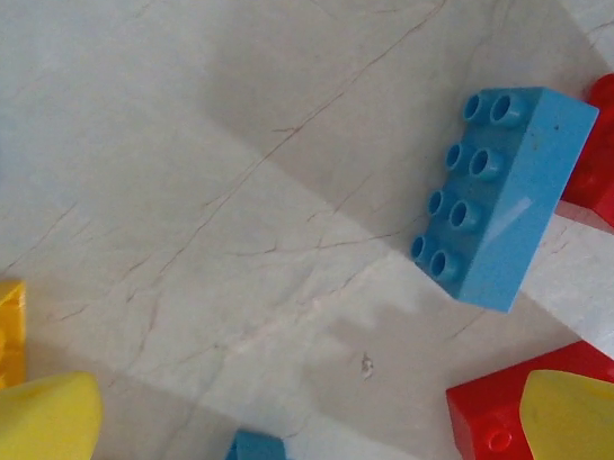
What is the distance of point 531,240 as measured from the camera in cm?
12.7

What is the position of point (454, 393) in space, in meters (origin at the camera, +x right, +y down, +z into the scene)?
(0.059, 0.065, 0.175)

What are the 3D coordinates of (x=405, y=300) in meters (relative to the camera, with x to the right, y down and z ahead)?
(0.036, 0.026, 0.162)

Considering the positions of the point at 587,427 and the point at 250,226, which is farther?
the point at 250,226

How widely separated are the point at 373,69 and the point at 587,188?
74 millimetres

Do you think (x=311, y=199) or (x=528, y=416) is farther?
(x=311, y=199)

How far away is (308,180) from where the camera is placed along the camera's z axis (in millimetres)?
143

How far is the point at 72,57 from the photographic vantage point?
12.1 cm

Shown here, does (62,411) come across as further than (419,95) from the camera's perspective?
No

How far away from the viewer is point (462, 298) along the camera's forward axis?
0.424ft

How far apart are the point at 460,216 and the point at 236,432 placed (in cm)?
11.2

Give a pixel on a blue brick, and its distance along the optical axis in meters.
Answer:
(506, 197), 0.122 meters

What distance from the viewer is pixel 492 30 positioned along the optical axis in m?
0.140

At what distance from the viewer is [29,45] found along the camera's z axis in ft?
0.389

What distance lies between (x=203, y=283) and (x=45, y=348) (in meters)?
0.055

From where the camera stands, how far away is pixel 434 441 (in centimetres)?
18.4

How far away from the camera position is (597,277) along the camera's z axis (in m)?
0.175
